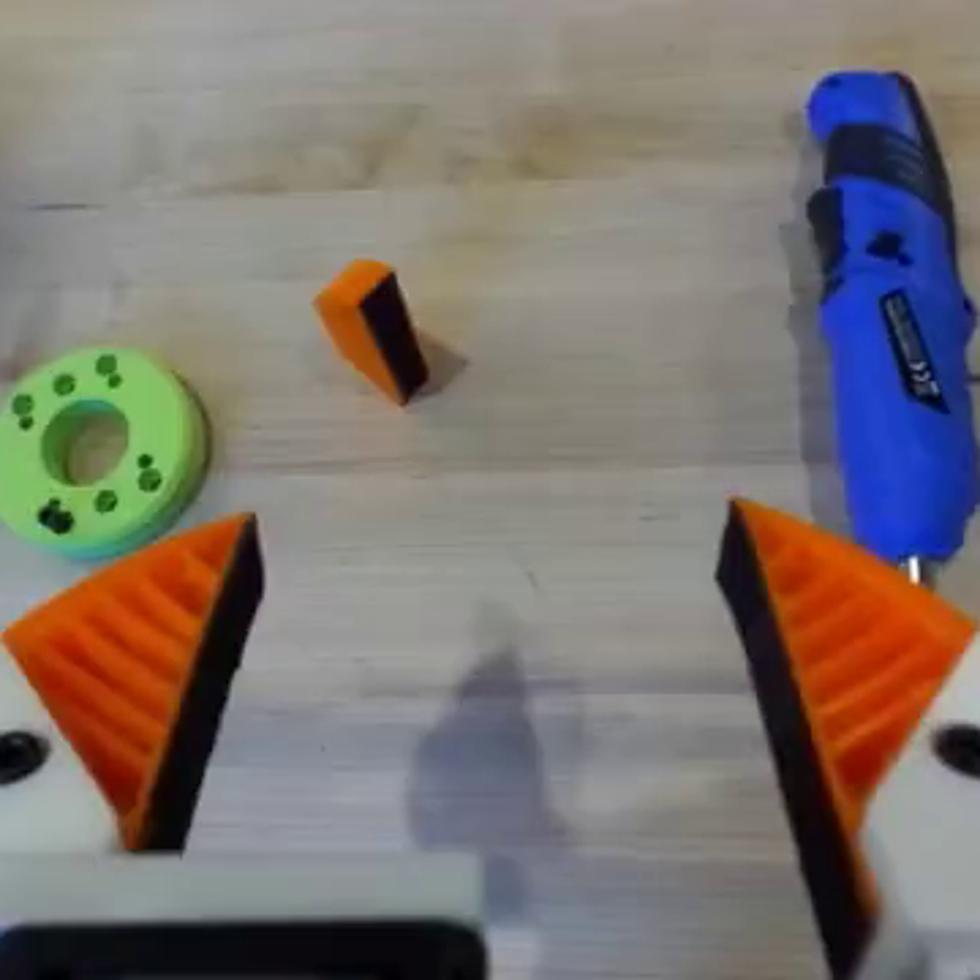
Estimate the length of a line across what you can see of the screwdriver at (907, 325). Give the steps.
Real span ≈ 5.5 cm
Opposite edges: (825, 336), (977, 316)
Span in pixels = √((977 − 825)² + (336 − 316)²) = 153 px
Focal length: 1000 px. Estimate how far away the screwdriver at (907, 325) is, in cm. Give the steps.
Distance = focal length × real span ÷ span in pixels = 1000 × 5.5 ÷ 153 = 35.9 cm
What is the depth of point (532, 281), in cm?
43.2
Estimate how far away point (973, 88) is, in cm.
43.9
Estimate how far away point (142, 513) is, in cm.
39.5
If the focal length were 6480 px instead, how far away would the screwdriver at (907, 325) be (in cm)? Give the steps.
Distance = focal length × real span ÷ span in pixels = 6480 × 5.5 ÷ 153 = 232.9 cm
